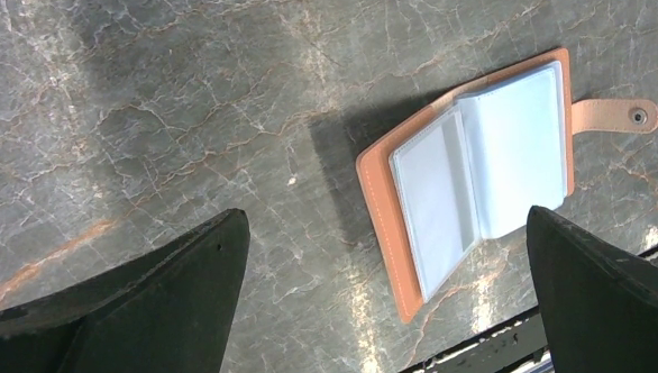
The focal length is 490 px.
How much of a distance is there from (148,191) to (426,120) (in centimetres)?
13.3

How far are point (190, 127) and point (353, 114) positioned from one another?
0.077 m

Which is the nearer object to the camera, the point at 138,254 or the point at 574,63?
the point at 138,254

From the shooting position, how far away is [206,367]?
120mm

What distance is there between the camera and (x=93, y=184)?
0.217 meters

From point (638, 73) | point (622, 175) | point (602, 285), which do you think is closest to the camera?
point (602, 285)

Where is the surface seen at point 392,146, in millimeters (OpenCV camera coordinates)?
(31, -19, 231)

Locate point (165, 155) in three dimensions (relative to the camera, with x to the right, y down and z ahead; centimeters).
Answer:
(-7.0, -1.4, 22.1)

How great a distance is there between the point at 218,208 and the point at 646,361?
19.6cm

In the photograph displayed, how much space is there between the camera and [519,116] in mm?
261

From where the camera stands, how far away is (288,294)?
274 mm

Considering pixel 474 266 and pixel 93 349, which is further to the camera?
pixel 474 266

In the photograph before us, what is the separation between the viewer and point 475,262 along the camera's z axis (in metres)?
0.316

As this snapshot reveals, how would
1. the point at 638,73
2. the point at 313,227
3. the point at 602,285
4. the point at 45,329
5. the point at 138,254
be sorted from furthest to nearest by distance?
the point at 638,73
the point at 313,227
the point at 138,254
the point at 602,285
the point at 45,329

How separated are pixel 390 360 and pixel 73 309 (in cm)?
27.2

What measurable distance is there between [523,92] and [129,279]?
0.741ft

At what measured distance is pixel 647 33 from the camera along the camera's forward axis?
0.290 metres

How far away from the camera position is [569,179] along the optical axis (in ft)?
1.001

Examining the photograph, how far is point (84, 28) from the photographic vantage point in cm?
19.2

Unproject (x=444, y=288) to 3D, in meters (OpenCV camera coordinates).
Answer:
(0.076, 0.066, 0.315)

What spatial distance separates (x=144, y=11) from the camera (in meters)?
0.196

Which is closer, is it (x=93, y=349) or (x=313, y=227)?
(x=93, y=349)

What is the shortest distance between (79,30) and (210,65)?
0.159 ft
